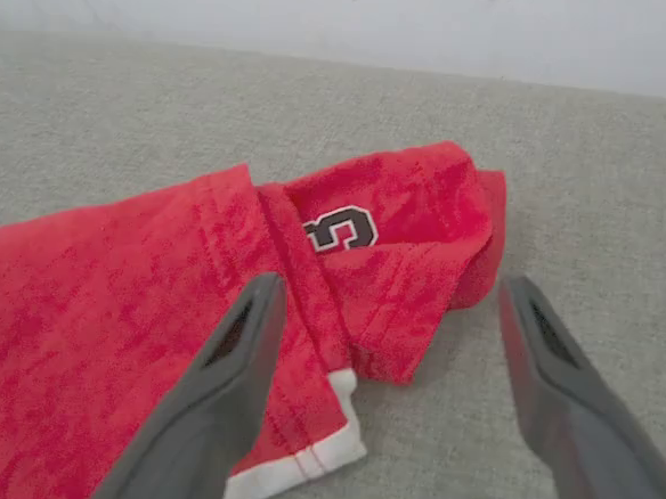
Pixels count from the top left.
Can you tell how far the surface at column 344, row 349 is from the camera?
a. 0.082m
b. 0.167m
b.
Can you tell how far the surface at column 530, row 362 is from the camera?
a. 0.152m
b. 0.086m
b.
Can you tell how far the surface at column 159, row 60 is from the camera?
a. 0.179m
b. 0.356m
b.
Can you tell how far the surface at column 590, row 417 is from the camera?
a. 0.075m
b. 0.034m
a.
